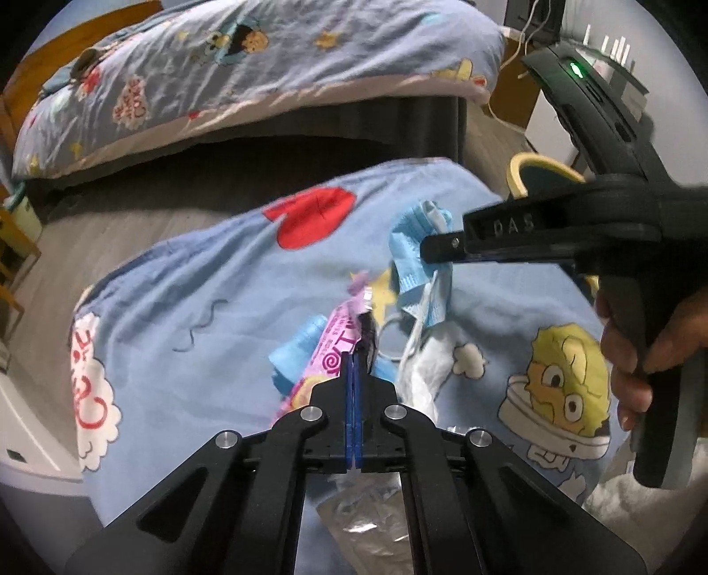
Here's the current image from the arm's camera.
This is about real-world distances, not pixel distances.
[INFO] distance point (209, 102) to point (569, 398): 28.7 in
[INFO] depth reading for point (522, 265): 9.4 in
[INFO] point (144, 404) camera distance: 5.9 in
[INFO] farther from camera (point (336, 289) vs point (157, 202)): point (157, 202)
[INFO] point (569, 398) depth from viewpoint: 6.6 in
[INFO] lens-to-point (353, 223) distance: 9.9 in
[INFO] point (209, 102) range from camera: 15.9 in
